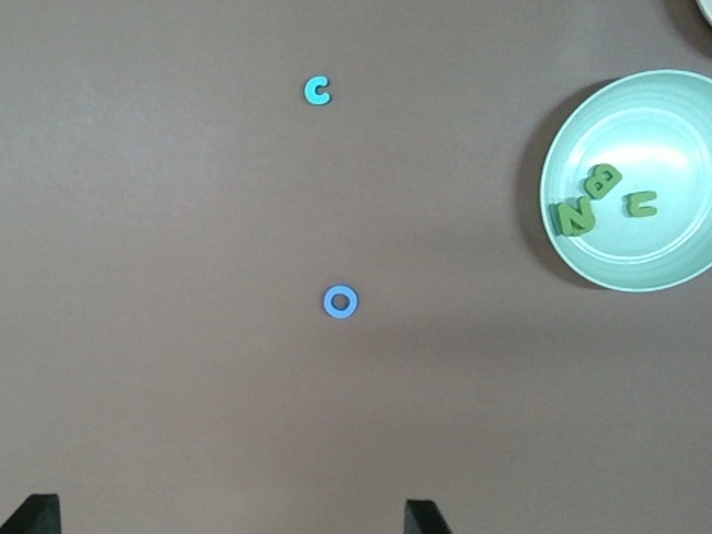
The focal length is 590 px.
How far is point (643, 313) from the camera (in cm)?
57.8
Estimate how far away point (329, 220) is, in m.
0.572
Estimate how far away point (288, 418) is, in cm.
61.6
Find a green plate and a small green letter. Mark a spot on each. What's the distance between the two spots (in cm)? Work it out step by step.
Green plate: at (646, 165), depth: about 54.4 cm
Small green letter: at (575, 220), depth: about 54.5 cm
Difference in the image plane: about 8.5 cm
Depth difference = 54.5 - 54.4 = 0.1 cm
Total distance = sqrt(difference in the image plane^2 + depth difference^2) = sqrt(8.5^2 + 0.1^2) = 8.5 cm
